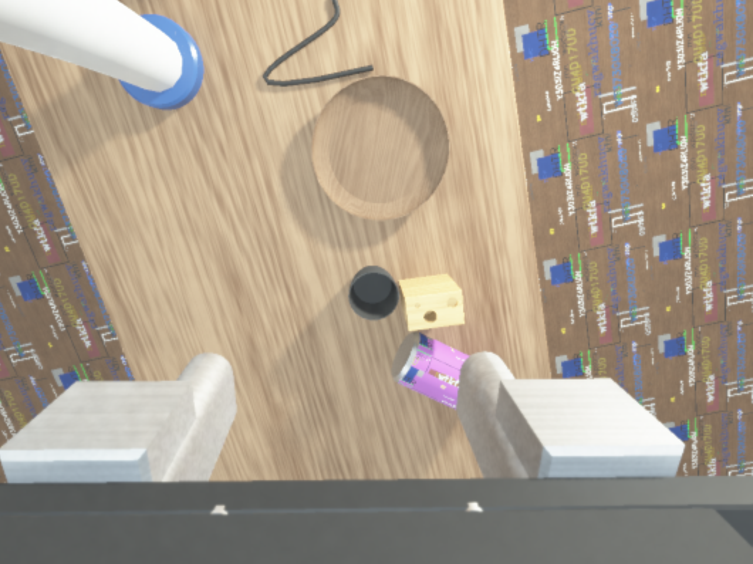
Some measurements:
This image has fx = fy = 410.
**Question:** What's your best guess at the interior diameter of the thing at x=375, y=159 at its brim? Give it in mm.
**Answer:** roughly 150 millimetres

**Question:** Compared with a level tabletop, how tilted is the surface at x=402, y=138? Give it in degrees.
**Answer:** roughly 0 deg

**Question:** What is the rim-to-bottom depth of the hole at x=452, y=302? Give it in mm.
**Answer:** roughly 5 millimetres

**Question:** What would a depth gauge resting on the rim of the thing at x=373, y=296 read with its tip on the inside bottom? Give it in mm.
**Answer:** roughly 49 millimetres

